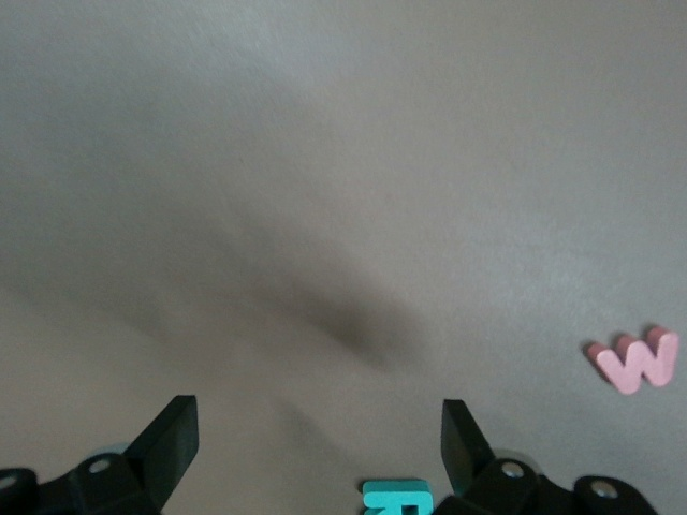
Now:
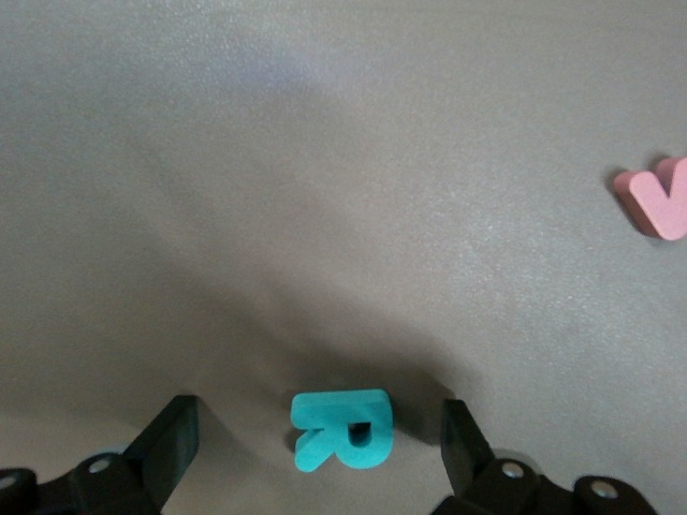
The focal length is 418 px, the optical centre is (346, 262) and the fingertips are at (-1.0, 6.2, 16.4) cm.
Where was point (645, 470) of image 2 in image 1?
out of view
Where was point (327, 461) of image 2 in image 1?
out of view
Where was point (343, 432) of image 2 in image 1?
[398, 510]
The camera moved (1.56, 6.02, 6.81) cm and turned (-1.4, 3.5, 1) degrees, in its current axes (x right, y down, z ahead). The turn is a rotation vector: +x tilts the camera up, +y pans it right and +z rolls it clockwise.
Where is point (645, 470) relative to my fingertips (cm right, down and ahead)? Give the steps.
In image 1: out of view, so can't triangulate
Depth by eye ≈ 15.1 cm
Right of the camera = (x - centre x) · depth / focal length = (645 - 346) · 15.1 / 418 = 10.8 cm
Down from the camera = (y - centre y) · depth / focal length = (470 - 262) · 15.1 / 418 = 7.5 cm
Offset = (right, down, depth) - fingertips = (10.8, 7.5, 15.1) - (-1.0, 6.2, 16.4) = (11.8, 1.3, -1.3) cm
Between the fingers? no
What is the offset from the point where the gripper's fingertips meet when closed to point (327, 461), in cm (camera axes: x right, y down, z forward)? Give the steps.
In image 1: out of view, so can't triangulate
Depth by eye ≈ 14.9 cm
Right of the camera = (x - centre x) · depth / focal length = (327 - 346) · 14.9 / 418 = -0.7 cm
Down from the camera = (y - centre y) · depth / focal length = (461 - 262) · 14.9 / 418 = 7.1 cm
Offset = (right, down, depth) - fingertips = (-0.7, 7.1, 14.9) - (-1.0, 6.2, 16.4) = (0.3, 0.9, -1.5) cm
Between the fingers? yes
